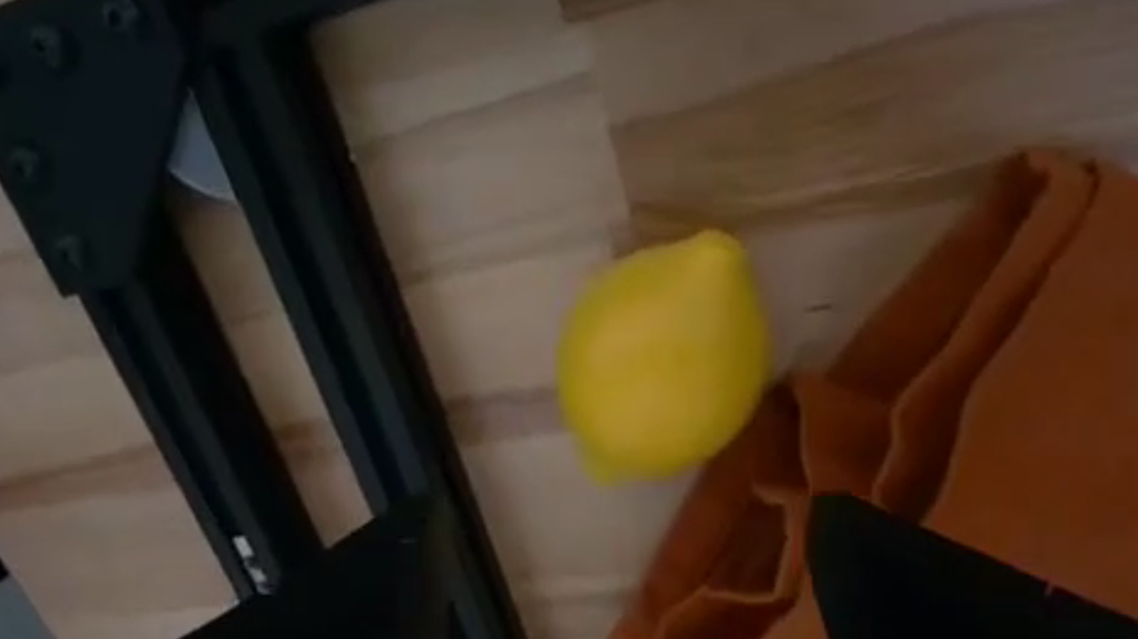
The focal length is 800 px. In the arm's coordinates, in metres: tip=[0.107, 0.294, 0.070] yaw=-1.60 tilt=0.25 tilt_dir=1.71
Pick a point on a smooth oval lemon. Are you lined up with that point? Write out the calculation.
Smooth oval lemon: pixel (660, 354)
Spot straight below the gripper: (674, 406)
Offset right in the image ≈ -0.003 m
Offset up in the image ≈ 0.011 m
Image right, in the arm's axes = (cos(yaw), sin(yaw)) = (cos(-1.60), sin(-1.60)) = (-0.029, -1.000)
Image up, in the arm's axes = (-sin(yaw), cos(yaw)) = (1.000, -0.029)
Move = offset right * image right + offset up * image up = -0.003 * (-0.029, -1.000) + 0.011 * (1.000, -0.029) = (0.011, 0.003) m
Target = tip + move = (0.107, 0.294) + (0.011, 0.003) = (0.118, 0.297) m
Length of the move = sqrt(0.011^2 + 0.003^2) = 0.011 m
Lined up (within 0.02 m)? 0.011 < 0.02, so yes
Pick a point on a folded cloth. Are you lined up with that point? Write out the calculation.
Folded cloth: pixel (1050, 413)
Spot straight below the gripper: (674, 406)
Offset right in the image ≈ 0.072 m
Offset up in the image ≈ -0.004 m
Image right, in the arm's axes = (cos(yaw), sin(yaw)) = (cos(-1.60), sin(-1.60)) = (-0.029, -1.000)
Image up, in the arm's axes = (-sin(yaw), cos(yaw)) = (1.000, -0.029)
Move = offset right * image right + offset up * image up = 0.072 * (-0.029, -1.000) + (-0.004) * (1.000, -0.029) = (-0.006, -0.072) m
Target = tip + move = (0.107, 0.294) + (-0.006, -0.072) = (0.101, 0.222) m
Length of the move = sqrt((-0.006)^2 + (-0.072)^2) = 0.072 m
Lined up (within 0.02 m)? 0.072 >= 0.02, so no
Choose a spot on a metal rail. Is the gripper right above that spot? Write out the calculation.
Metal rail: pixel (346, 363)
Spot straight below the gripper: (674, 406)
Offset right in the image ≈ -0.078 m
Offset up in the image ≈ -0.004 m
Image right, in the arm's axes = (cos(yaw), sin(yaw)) = (cos(-1.60), sin(-1.60)) = (-0.029, -1.000)
Image up, in the arm's axes = (-sin(yaw), cos(yaw)) = (1.000, -0.029)
Move = offset right * image right + offset up * image up = -0.078 * (-0.029, -1.000) + (-0.004) * (1.000, -0.029) = (-0.002, 0.078) m
Target = tip + move = (0.107, 0.294) + (-0.002, 0.078) = (0.105, 0.372) m
Length of the move = sqrt((-0.002)^2 + 0.078^2) = 0.078 m
Lined up (within 0.02 m)? 0.078 >= 0.02, so no
